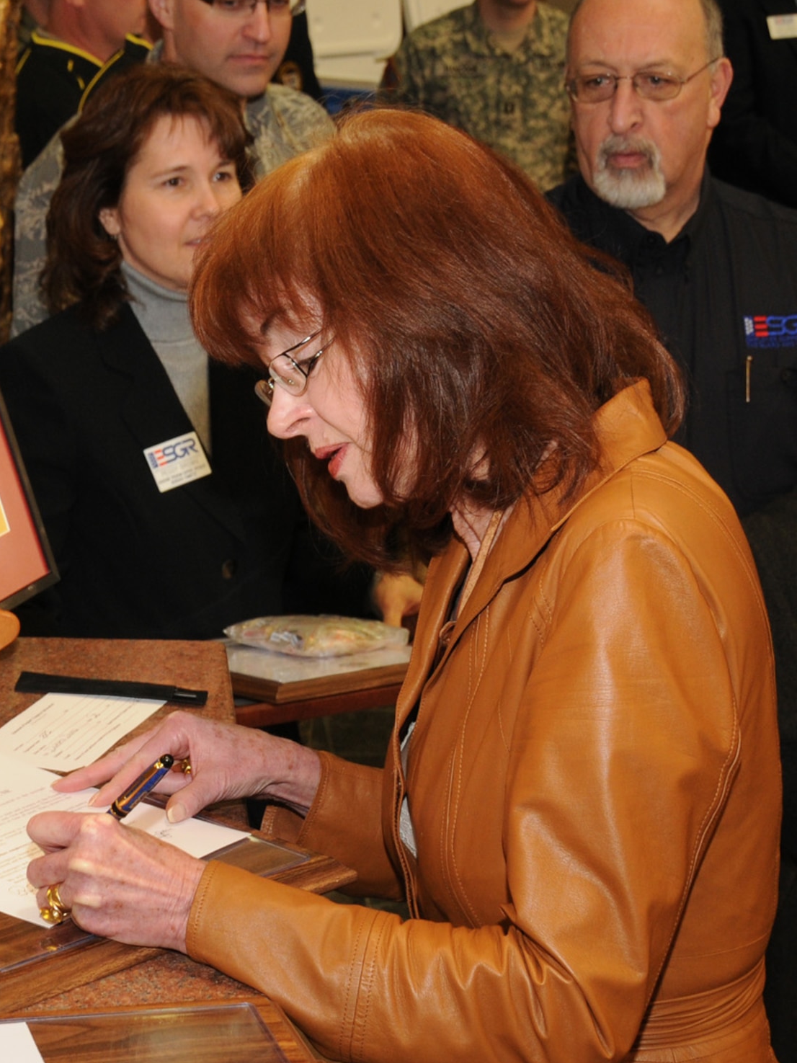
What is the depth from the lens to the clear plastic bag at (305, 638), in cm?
146.2
